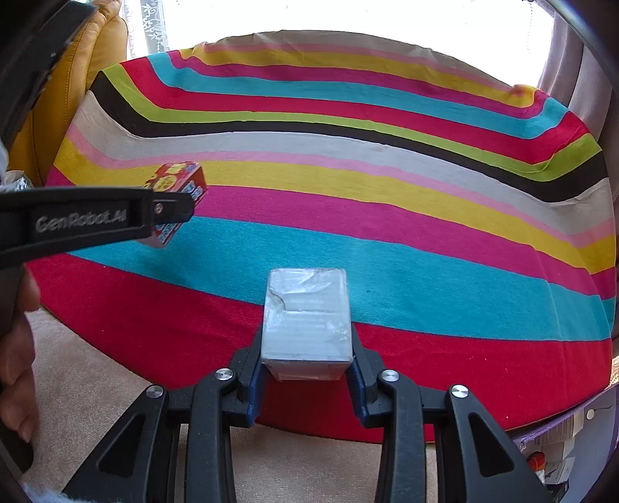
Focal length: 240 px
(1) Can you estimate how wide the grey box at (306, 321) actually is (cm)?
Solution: About 3.3 cm, judging by the image.
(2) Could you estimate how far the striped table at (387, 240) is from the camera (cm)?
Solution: 16.6 cm.
